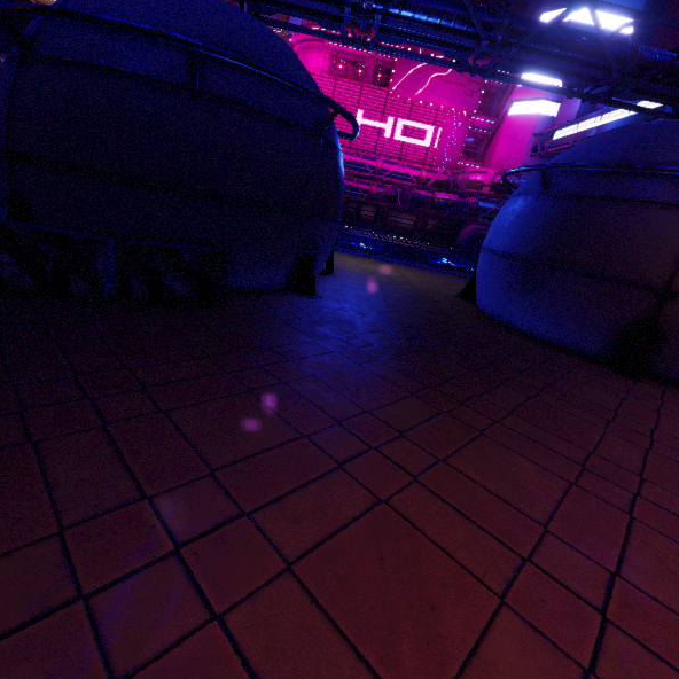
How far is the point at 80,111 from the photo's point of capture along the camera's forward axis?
5442 mm

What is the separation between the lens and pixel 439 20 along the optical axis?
1314cm

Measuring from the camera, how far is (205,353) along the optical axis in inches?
172

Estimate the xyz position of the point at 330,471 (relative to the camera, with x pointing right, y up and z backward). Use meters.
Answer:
(-0.07, -1.03, -2.88)

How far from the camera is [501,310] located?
9.64 meters

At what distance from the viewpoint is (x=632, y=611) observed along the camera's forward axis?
2296 millimetres

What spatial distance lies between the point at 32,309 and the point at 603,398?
8195 mm

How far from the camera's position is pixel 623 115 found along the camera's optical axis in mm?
25520

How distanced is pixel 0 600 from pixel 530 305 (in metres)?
9.53

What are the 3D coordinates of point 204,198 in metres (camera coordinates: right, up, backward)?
(-2.27, 2.36, -6.07)

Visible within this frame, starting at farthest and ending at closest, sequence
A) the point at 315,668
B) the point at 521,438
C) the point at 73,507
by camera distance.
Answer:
the point at 521,438 → the point at 73,507 → the point at 315,668

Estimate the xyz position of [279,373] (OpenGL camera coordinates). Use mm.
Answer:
(-713, -397, -4288)

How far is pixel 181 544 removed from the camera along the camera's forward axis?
6.69ft

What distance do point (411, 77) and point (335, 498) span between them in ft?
154

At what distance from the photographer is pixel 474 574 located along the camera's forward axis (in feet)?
7.52

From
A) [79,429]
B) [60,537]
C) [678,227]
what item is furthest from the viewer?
[678,227]

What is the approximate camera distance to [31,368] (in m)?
3.30

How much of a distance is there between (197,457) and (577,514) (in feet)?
10.0

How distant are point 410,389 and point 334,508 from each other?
2.36 metres

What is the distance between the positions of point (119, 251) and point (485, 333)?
7.53m

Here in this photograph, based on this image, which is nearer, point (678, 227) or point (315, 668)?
point (315, 668)

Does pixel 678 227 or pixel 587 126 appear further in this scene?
pixel 587 126

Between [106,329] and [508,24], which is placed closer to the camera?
[106,329]
